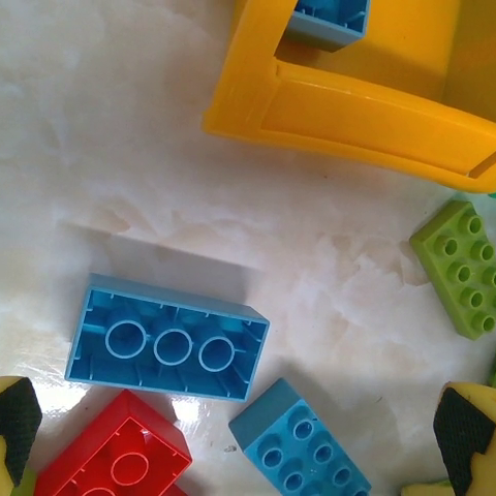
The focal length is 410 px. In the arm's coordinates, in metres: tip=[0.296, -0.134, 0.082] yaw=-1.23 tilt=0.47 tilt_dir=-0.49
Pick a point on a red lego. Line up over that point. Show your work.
Red lego: pixel (129, 454)
Where the gripper would land: (183, 331)
Gap right in the image: about -0.020 m
Gap up in the image: about -0.043 m
Image right, in the arm's axes = (cos(yaw), sin(yaw)) = (cos(-1.23), sin(-1.23)) = (0.334, -0.942)
Image up, in the arm's axes = (-sin(yaw), cos(yaw)) = (0.942, 0.334)
Move = gap right * image right + gap up * image up = -0.020 * (0.334, -0.942) + (-0.043) * (0.942, 0.334) = (-0.047, 0.004) m
Goal = tip + move = (0.296, -0.134) + (-0.047, 0.004) = (0.249, -0.130) m
Length of the move = sqrt((-0.047)^2 + 0.004^2) = 0.047 m
Already lined up (within 0.02 m)? 0.047 >= 0.02, so no
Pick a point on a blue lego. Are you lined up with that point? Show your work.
Blue lego: pixel (150, 338)
Where the gripper would land: (183, 331)
Gap right in the image: about -0.012 m
Gap up in the image: about -0.003 m
Image right, in the arm's axes = (cos(yaw), sin(yaw)) = (cos(-1.23), sin(-1.23)) = (0.334, -0.942)
Image up, in the arm's axes = (-sin(yaw), cos(yaw)) = (0.942, 0.334)
Move = gap right * image right + gap up * image up = -0.012 * (0.334, -0.942) + (-0.003) * (0.942, 0.334) = (-0.007, 0.010) m
Goal = tip + move = (0.296, -0.134) + (-0.007, 0.010) = (0.289, -0.124) m
Length of the move = sqrt((-0.007)^2 + 0.010^2) = 0.012 m
Lined up (within 0.02 m)? 0.012 < 0.02, so yes
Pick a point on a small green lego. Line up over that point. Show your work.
Small green lego: pixel (456, 252)
Where the gripper would land: (183, 331)
Gap right in the image: about 0.124 m
Gap up in the image: about 0.022 m
Image right, in the arm's axes = (cos(yaw), sin(yaw)) = (cos(-1.23), sin(-1.23)) = (0.334, -0.942)
Image up, in the arm's axes = (-sin(yaw), cos(yaw)) = (0.942, 0.334)
Move = gap right * image right + gap up * image up = 0.124 * (0.334, -0.942) + 0.022 * (0.942, 0.334) = (0.062, -0.109) m
Goal = tip + move = (0.296, -0.134) + (0.062, -0.109) = (0.358, -0.243) m
Length of the move = sqrt(0.062^2 + (-0.109)^2) = 0.125 m
Already lined up (within 0.02 m)? 0.125 >= 0.02, so no
